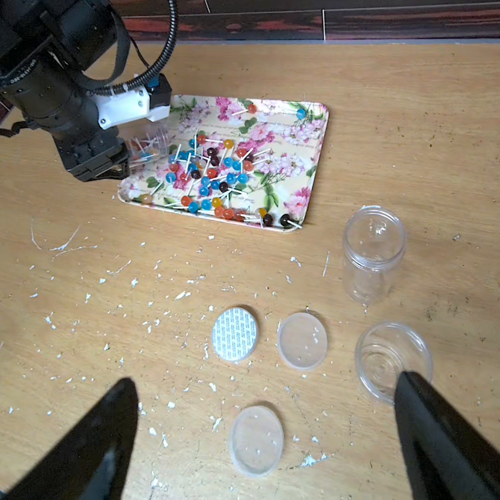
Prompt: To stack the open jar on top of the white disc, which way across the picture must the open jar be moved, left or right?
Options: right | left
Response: left

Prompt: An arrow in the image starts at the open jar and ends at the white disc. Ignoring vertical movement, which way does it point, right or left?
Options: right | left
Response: left

